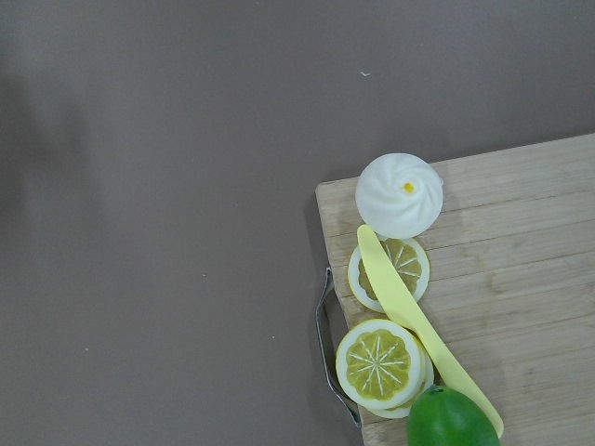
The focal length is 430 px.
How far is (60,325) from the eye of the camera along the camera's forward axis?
31.6 cm

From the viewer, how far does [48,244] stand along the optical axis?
1.057 ft

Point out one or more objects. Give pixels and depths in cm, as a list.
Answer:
- white bun (399,193): 27.9 cm
- yellow utensil (409,315): 29.9 cm

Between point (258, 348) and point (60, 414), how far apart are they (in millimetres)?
149

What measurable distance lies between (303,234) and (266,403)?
0.413 feet

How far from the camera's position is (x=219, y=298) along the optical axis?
0.320 m

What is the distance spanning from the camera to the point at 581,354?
309mm

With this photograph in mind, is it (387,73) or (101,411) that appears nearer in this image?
(101,411)

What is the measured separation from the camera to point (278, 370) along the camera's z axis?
31.5 centimetres

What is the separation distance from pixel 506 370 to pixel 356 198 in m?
0.163

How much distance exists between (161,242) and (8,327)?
12.6 centimetres

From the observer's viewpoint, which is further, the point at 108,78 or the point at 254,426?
the point at 108,78

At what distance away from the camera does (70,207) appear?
325 mm

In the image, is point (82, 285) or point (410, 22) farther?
point (410, 22)

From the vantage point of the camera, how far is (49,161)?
1.079ft

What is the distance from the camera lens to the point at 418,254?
1.014 feet

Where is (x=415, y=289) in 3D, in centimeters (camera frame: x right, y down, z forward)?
(8.3, 4.5, 30.6)

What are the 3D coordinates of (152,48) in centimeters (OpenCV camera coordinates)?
(-11.4, -13.9, 33.9)
